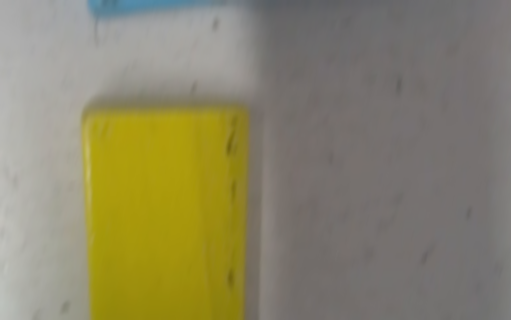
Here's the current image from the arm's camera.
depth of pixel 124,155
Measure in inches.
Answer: 2.8
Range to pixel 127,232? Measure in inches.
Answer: 2.9
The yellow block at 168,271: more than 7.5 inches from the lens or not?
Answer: no
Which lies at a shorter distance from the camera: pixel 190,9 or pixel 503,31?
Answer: pixel 190,9
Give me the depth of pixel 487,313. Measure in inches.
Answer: 4.9
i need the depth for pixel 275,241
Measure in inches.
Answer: 4.0
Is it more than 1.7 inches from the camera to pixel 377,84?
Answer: yes
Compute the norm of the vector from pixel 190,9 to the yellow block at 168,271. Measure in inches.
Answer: 1.8
